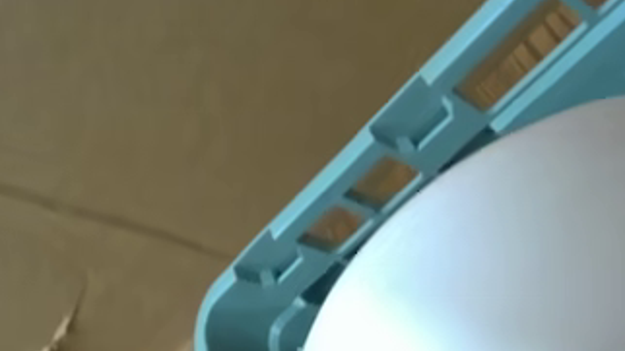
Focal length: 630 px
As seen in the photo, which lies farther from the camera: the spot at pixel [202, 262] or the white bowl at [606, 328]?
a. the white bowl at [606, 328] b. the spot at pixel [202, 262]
b. the spot at pixel [202, 262]

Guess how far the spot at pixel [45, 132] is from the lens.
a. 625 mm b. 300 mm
b. 300 mm

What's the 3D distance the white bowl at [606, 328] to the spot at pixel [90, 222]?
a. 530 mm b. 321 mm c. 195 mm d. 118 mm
b. 321 mm

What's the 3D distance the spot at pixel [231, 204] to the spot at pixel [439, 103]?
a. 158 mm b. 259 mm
a. 158 mm

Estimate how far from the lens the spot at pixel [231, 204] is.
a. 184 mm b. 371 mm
b. 371 mm

